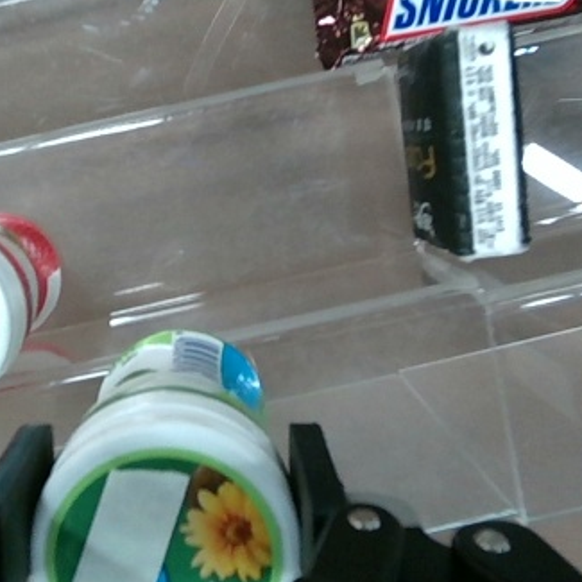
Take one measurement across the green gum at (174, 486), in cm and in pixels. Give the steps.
Real size ≈ 4.7 cm
Edge pixels: (45, 486), (287, 486)
Apparent size = 287 − 45 = 242 px
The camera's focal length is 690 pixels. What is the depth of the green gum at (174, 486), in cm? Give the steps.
Distance from the camera = focal length × real size / apparent size = 690 × 4.7 / 242 = 13.4 cm
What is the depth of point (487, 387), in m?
0.228
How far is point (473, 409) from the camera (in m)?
0.228
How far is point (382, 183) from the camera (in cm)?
36.3
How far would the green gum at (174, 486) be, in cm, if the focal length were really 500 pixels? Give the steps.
Distance from the camera = focal length × real size / apparent size = 500 × 4.7 / 242 = 9.7 cm
